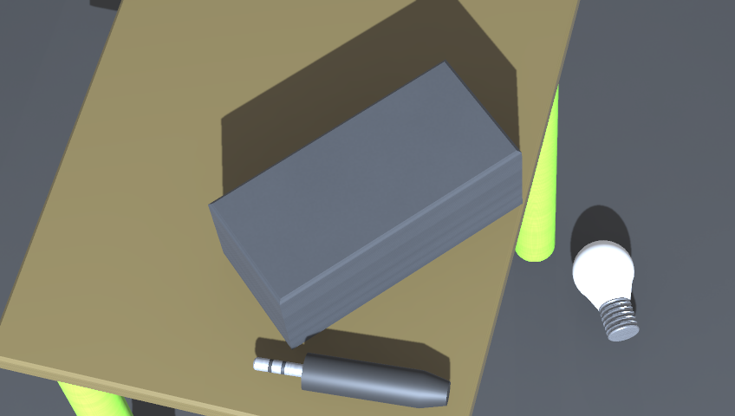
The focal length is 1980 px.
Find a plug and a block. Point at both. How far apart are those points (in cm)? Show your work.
Plug: pixel (363, 380), depth ≈ 51.6 cm
Block: pixel (368, 203), depth ≈ 51.5 cm
Offset across the image ≈ 4.6 cm
Depth offset = 51.6 − 51.5 = 0.1 cm
Total distance = √(offset across the image² + depth offset²) = √(4.6² + 0.1²) = 4.6 cm
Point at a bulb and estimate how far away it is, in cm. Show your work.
Location: (608, 286)
Edges: (587, 244), (638, 330)
Size in pixels = √((638 − 587)² + (330 − 244)²) = 100 px
Real size ≈ 3.6 cm
Depth = focal length × real size ÷ size in pixels = 1980 × 3.6 ÷ 100 = 71.3 cm
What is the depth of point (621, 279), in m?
0.704
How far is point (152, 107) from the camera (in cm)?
57.0
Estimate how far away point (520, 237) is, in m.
0.716
